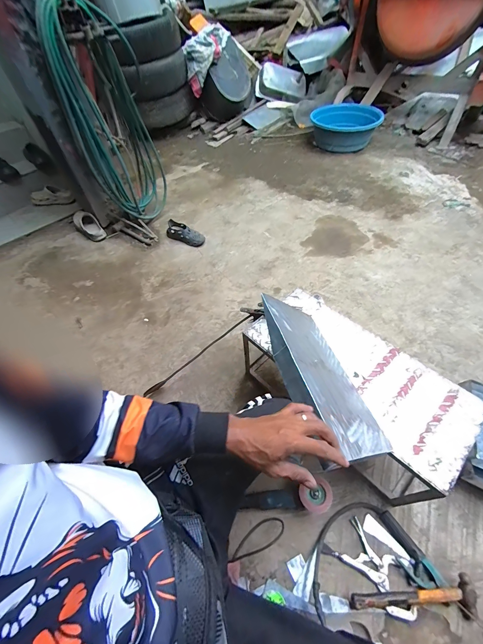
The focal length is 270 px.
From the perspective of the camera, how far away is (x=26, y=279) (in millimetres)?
1553

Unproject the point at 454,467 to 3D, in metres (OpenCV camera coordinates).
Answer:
(0.525, 0.358, 0.666)

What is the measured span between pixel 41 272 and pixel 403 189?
257.5 centimetres

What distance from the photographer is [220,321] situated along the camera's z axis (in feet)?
4.57

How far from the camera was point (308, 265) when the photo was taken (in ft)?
5.20

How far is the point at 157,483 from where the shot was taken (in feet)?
1.51

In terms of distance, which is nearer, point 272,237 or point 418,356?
point 418,356

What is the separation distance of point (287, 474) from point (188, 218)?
5.973ft

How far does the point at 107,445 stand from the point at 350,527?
0.85 meters

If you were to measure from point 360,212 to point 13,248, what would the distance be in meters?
2.26

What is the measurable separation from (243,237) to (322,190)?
0.89 metres

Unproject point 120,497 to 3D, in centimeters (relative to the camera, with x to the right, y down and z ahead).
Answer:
(-15.3, 22.2, 34.3)

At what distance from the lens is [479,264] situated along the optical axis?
1532 mm

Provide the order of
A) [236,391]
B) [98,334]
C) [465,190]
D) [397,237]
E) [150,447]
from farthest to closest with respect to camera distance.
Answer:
[465,190] > [397,237] > [98,334] > [236,391] > [150,447]

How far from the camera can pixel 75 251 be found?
5.548ft

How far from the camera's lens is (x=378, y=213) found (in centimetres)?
191.0

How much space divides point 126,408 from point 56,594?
0.22 m

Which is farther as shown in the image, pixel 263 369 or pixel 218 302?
pixel 218 302

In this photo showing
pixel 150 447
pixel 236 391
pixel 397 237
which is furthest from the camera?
pixel 397 237

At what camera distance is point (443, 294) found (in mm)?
1400

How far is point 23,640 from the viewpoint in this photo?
0.17 meters

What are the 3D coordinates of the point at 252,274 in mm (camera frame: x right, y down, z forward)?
(63, -281, 1583)
